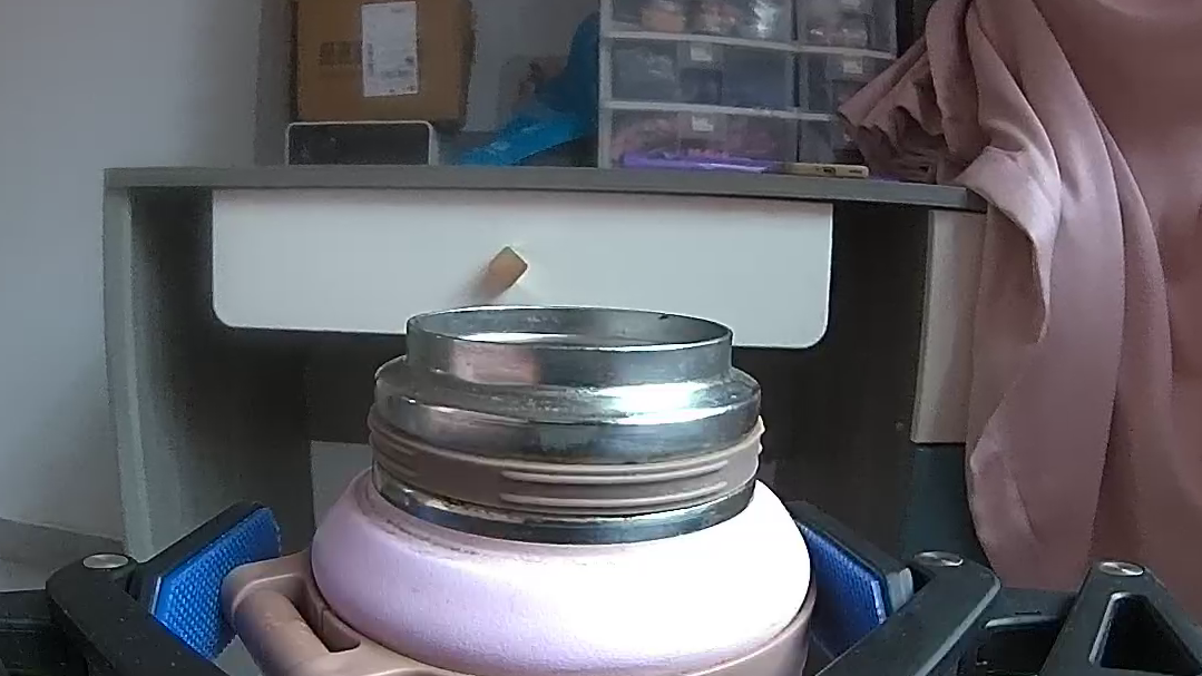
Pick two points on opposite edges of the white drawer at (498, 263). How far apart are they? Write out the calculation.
Physical size ≈ 58.9 cm
Edge pixels: (213, 254), (829, 274)
Size in the image = sqrt((829 - 213)^2 + (274 - 254)^2) = 616 px
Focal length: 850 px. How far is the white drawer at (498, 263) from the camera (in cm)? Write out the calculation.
Depth = focal length * physical size / size in the image = 850 * 58.9 / 616 = 81.3 cm
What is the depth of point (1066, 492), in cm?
71.3
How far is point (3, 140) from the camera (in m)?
1.450
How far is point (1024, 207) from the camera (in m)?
0.683
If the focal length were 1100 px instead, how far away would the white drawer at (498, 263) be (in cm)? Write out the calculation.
Depth = focal length * physical size / size in the image = 1100 * 58.9 / 616 = 105.2 cm
